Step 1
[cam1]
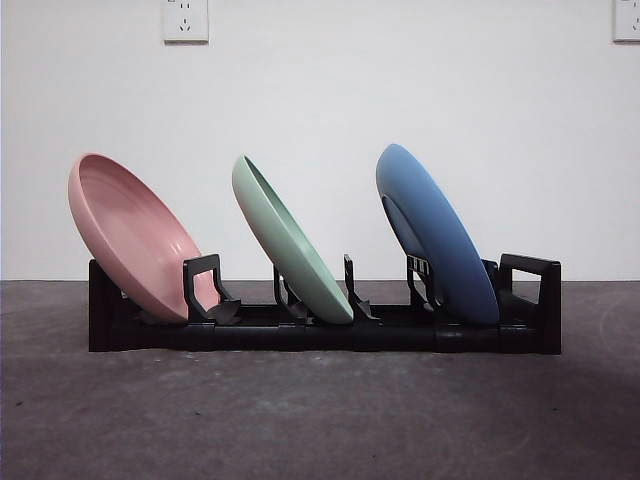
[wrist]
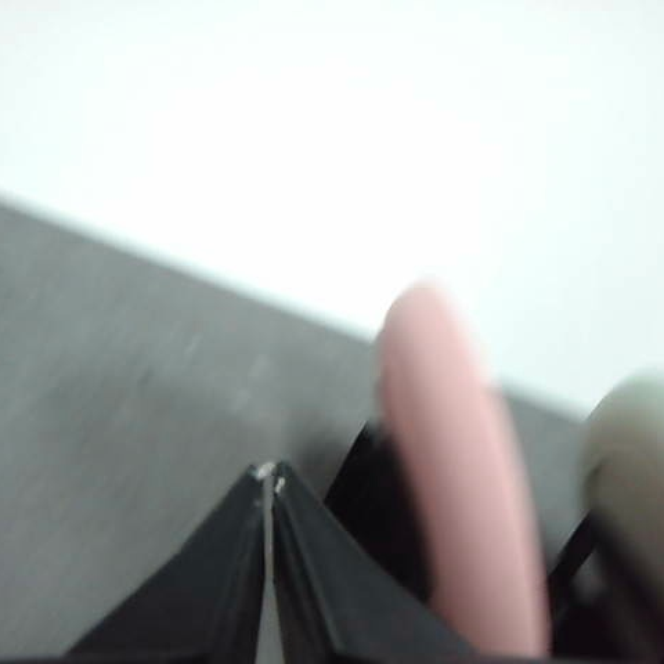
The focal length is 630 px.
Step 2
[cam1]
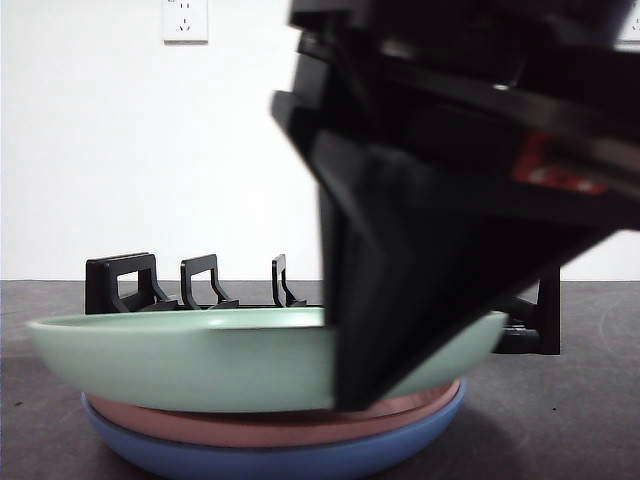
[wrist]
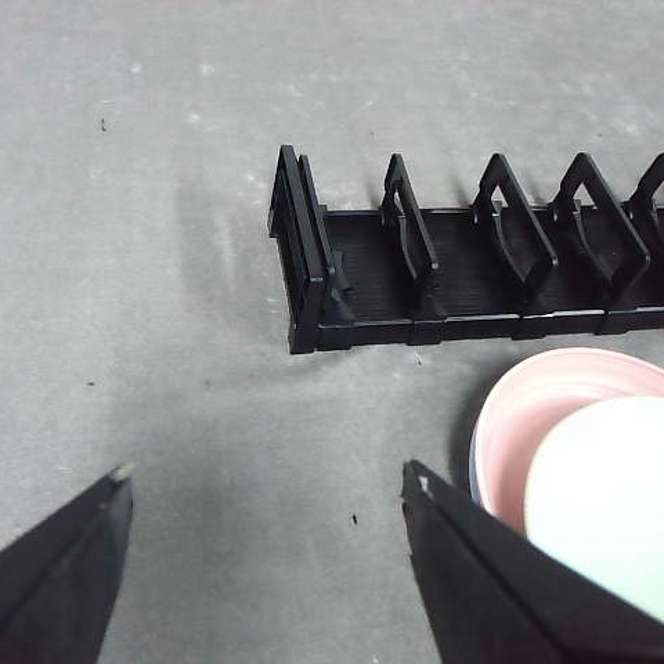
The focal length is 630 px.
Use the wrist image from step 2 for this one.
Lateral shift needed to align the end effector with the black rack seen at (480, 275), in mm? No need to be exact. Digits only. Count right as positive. 155
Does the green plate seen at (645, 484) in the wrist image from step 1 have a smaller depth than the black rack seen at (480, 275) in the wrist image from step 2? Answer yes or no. yes
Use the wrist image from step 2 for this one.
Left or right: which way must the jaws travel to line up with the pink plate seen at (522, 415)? right
